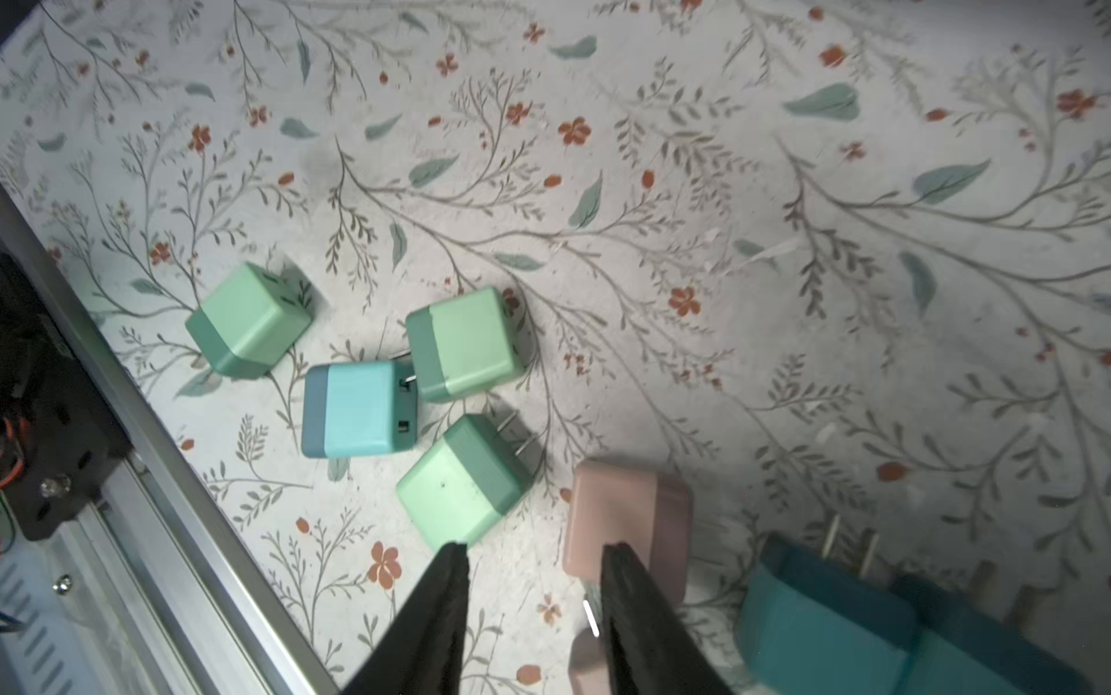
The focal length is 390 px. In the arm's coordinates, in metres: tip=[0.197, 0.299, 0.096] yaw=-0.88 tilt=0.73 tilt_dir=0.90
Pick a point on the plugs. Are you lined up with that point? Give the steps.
Plugs: at (463, 343)
Spot straight below the gripper: (570, 519)
Offset right in the image ≈ -0.046 m
Offset up in the image ≈ 0.067 m
Image right, in the arm's axes = (cos(yaw), sin(yaw)) = (cos(-0.88), sin(-0.88)) = (0.637, -0.771)
Image up, in the arm's axes = (-sin(yaw), cos(yaw)) = (0.771, 0.637)
Move = offset right × image right + offset up × image up = -0.046 × (0.637, -0.771) + 0.067 × (0.771, 0.637) = (0.022, 0.078) m
Target = tip + move = (0.197, 0.299) + (0.022, 0.078) = (0.219, 0.377) m
Distance to move = √(0.022² + 0.078²) = 0.081 m
Lined up (within 0.02 m)? 0.081 ≥ 0.02, so no
